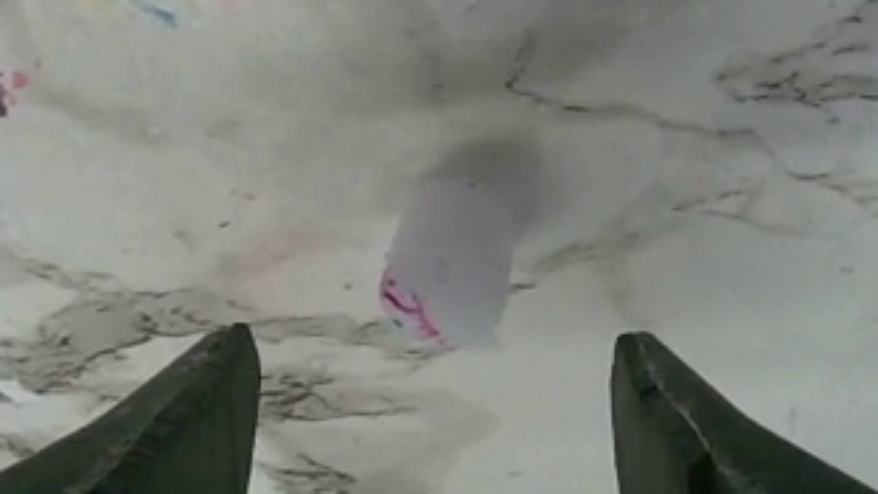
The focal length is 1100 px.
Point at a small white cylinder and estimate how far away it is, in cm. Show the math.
Location: (444, 287)
Endpoints: (431, 341), (472, 178)
Apparent span = √((472 - 431)² + (341 - 178)²) = 168 px
True span ≈ 2.8 cm
Depth = focal length · true span / apparent span = 1100 · 2.8 / 168 = 18.3 cm
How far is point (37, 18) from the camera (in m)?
0.176
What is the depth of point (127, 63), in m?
0.179
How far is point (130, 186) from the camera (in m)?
0.194
